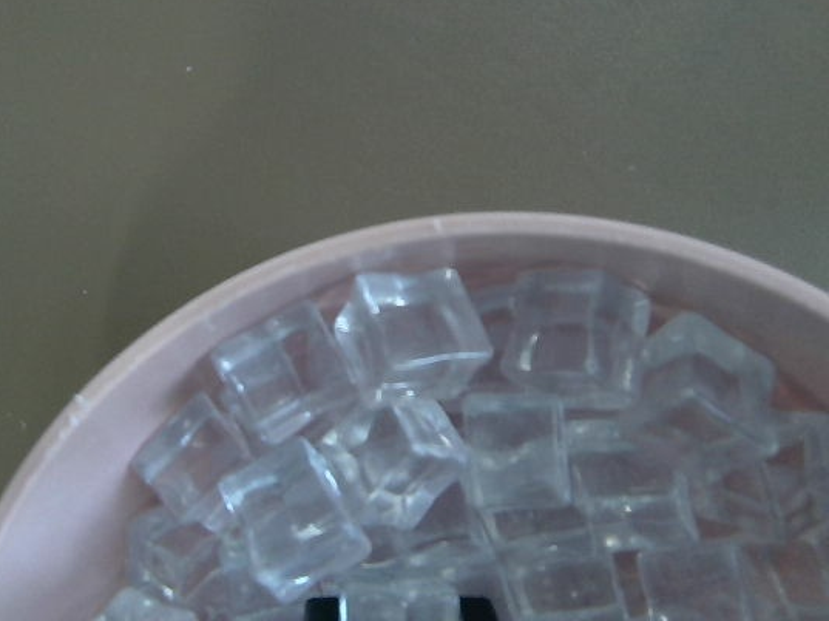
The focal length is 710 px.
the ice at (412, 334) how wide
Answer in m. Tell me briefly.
Around 0.030 meters across.
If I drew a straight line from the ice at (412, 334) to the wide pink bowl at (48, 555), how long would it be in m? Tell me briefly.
0.087 meters or so.
